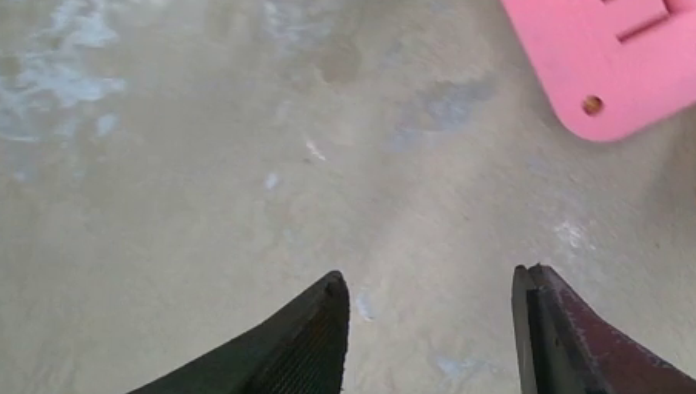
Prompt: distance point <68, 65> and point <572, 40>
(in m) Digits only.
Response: 0.15

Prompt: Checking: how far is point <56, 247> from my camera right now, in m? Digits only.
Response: 0.24

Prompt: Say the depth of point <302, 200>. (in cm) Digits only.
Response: 22

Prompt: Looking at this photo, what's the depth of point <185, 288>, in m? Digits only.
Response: 0.24

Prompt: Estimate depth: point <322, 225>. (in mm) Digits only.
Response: 221

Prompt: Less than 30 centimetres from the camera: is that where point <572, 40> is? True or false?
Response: true

